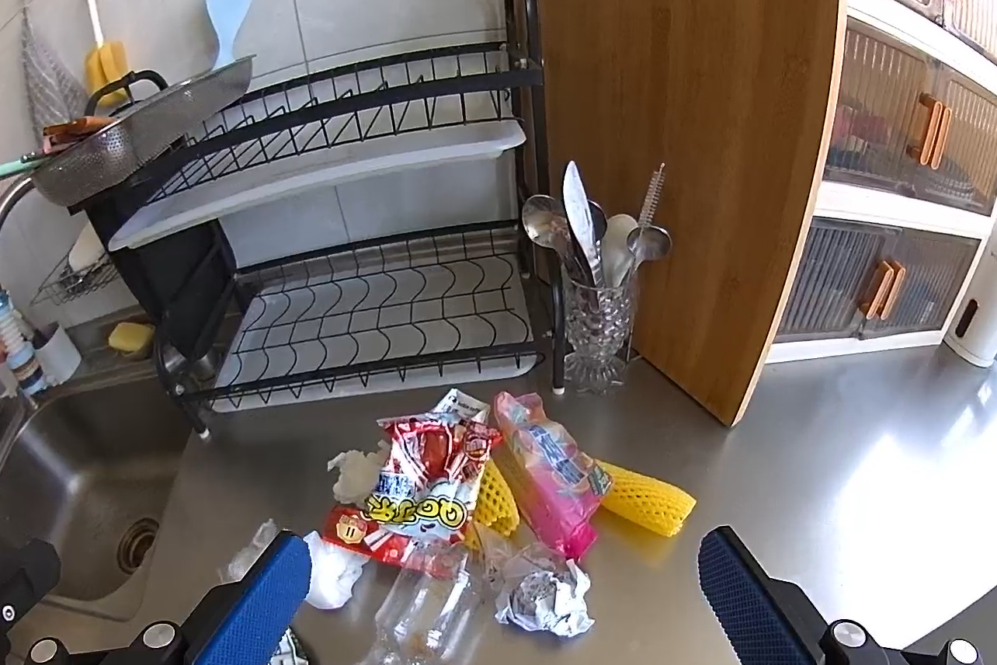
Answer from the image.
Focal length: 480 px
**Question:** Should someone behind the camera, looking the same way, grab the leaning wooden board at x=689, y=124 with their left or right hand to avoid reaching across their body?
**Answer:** right

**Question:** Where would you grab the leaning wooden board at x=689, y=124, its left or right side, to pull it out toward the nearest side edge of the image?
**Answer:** right

